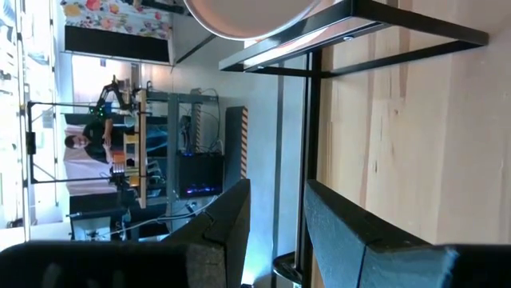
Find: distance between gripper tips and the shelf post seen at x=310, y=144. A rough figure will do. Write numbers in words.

Thirty-two centimetres.

